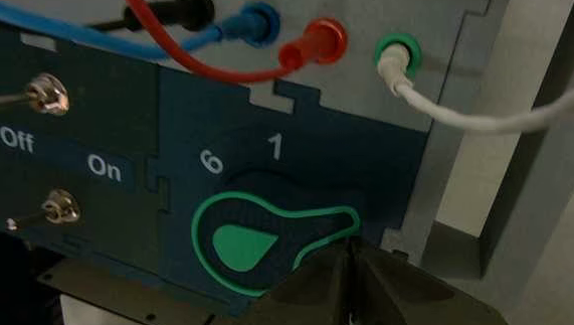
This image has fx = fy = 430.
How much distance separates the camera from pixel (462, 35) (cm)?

11.9 cm.

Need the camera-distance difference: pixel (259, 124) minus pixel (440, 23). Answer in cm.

3.3 cm.

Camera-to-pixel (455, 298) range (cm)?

6.9 cm.

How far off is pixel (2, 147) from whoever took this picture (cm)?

20.5 cm.

